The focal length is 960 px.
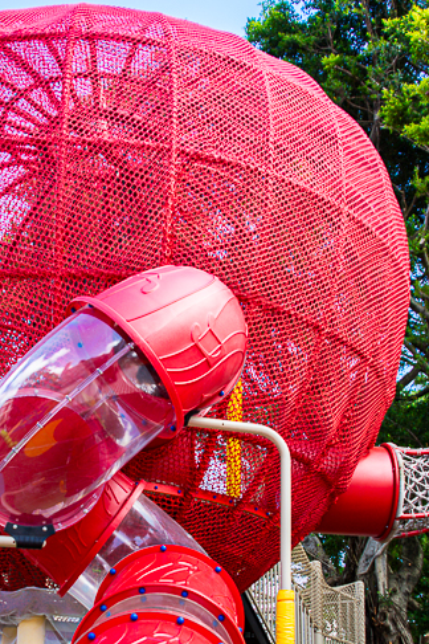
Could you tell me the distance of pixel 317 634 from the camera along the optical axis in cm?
1107

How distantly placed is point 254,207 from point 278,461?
4.59 ft

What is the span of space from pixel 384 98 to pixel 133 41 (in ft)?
41.7

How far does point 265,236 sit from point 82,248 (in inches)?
38.8

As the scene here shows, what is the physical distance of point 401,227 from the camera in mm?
6490

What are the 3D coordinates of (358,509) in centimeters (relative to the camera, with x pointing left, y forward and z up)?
(-118, 781, -153)

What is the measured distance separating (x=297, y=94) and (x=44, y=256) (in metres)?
1.94

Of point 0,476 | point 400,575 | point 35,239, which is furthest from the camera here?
point 400,575

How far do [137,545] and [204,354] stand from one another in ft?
3.55

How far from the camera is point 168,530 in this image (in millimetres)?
4869

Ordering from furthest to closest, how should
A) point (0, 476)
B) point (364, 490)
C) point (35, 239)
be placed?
point (364, 490) > point (35, 239) > point (0, 476)

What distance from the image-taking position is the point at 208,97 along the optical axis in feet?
18.0

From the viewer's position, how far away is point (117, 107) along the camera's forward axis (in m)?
5.29

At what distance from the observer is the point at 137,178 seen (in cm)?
513

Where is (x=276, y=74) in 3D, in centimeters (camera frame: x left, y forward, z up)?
(-36, 596, 144)

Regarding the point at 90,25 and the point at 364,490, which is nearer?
the point at 90,25

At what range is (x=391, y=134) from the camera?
66.9 ft

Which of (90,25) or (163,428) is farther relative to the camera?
(90,25)

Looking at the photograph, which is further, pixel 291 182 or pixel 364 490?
pixel 364 490

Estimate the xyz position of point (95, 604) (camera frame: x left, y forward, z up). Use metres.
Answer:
(0.56, 4.37, -1.33)

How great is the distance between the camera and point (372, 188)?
6241 mm

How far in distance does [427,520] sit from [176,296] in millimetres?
5752

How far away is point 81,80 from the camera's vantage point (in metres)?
5.39
